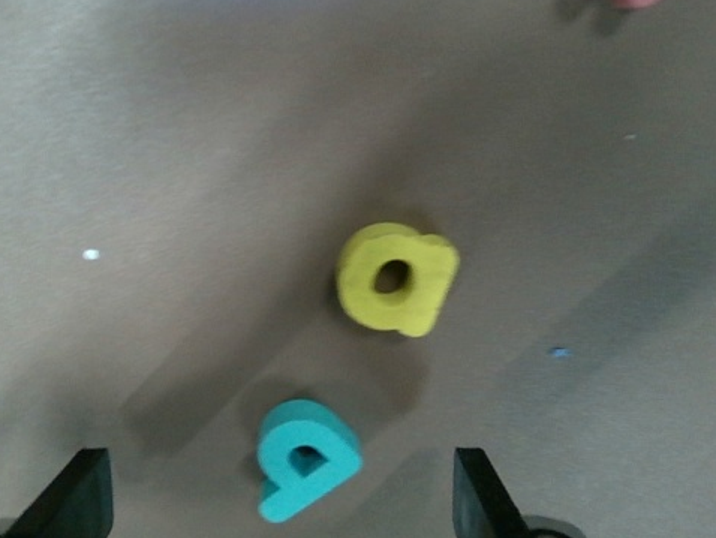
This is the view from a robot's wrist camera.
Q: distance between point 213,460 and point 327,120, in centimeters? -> ~9.4 cm
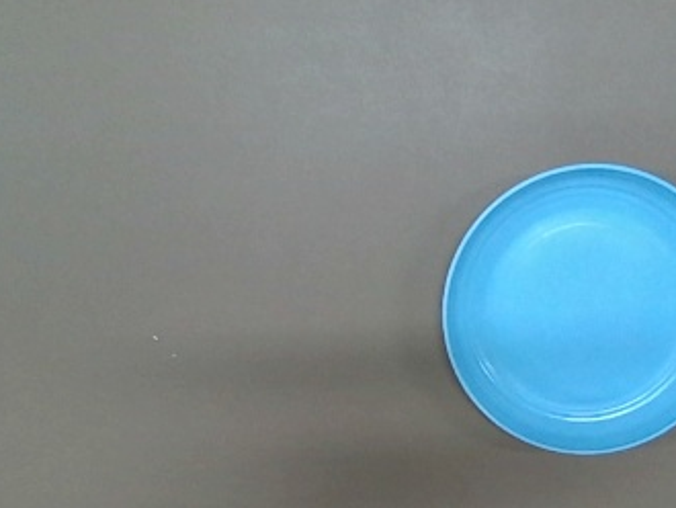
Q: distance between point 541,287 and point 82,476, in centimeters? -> ~35.7 cm
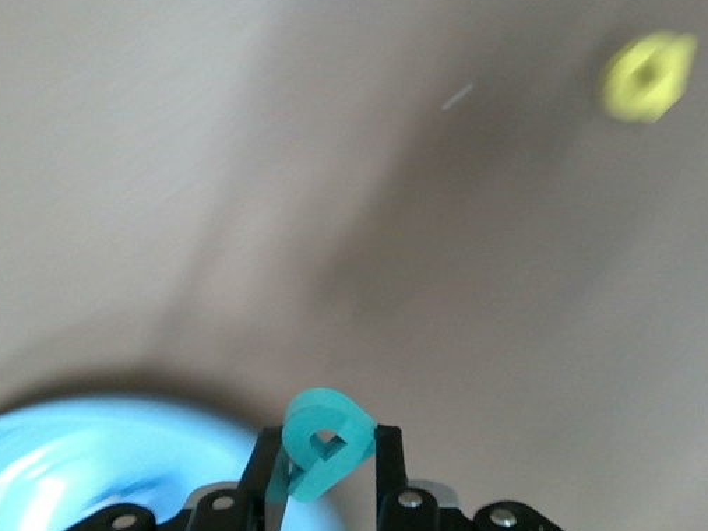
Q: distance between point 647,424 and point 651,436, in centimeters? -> ~0.8 cm
